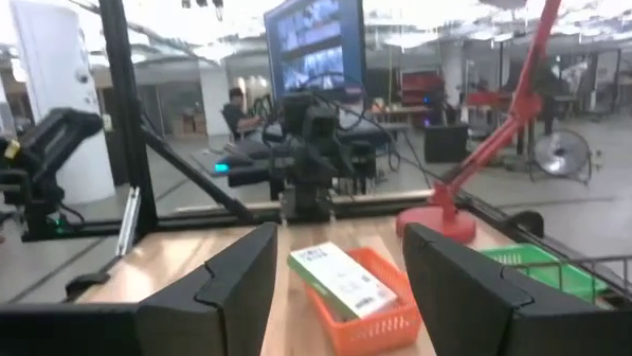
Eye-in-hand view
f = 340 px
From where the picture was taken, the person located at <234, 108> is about 443 cm away.
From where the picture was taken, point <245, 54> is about 441 cm away.
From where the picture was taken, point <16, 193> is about 69 cm away.
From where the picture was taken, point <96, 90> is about 417 cm away.
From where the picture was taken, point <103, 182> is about 410 cm away.
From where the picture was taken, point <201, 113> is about 454 cm away.
